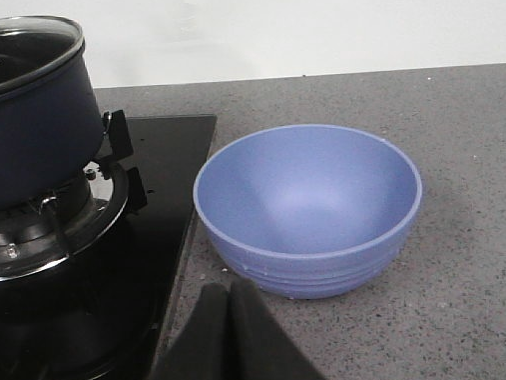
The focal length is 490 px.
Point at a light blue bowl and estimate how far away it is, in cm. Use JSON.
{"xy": [306, 209], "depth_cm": 39.7}
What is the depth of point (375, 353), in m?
0.300
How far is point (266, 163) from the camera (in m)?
0.393
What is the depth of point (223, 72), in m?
0.639
